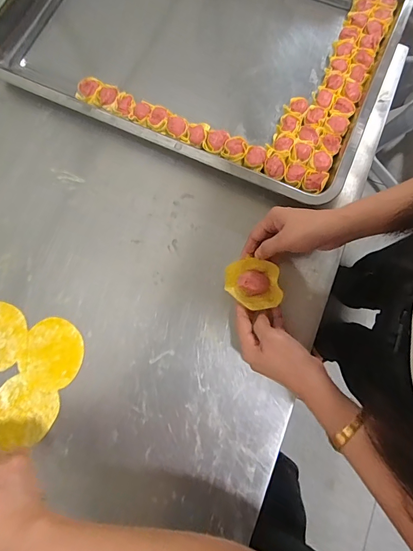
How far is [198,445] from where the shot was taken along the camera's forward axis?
1.619 ft

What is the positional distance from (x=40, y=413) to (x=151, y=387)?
0.453 ft

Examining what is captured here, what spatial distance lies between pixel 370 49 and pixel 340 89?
3.16 inches

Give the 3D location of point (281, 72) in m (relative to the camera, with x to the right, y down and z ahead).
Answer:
(0.118, -0.319, 0.501)

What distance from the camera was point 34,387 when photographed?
20.71 inches

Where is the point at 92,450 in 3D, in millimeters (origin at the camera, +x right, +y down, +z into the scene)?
(-131, 197, 511)

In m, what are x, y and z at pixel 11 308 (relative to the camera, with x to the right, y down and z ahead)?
(-0.255, 0.032, 0.538)

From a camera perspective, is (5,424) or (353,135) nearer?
(353,135)

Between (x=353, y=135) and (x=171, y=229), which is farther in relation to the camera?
(x=171, y=229)

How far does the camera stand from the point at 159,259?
51.7 centimetres

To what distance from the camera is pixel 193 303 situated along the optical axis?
50.7 cm

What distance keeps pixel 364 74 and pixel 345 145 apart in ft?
0.38

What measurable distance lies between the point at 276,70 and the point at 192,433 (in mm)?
519

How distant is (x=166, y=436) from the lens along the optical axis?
1.642 feet

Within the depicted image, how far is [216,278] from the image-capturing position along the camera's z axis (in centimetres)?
50.4

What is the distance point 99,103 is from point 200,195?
19.9 centimetres

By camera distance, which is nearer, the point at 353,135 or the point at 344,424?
the point at 344,424

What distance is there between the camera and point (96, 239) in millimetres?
528

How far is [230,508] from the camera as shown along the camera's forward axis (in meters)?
0.49

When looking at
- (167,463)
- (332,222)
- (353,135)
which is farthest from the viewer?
(167,463)

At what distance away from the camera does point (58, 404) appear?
0.52 metres

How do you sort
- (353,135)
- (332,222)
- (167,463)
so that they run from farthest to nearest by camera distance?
(167,463) > (353,135) > (332,222)

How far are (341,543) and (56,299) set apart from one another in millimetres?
1158
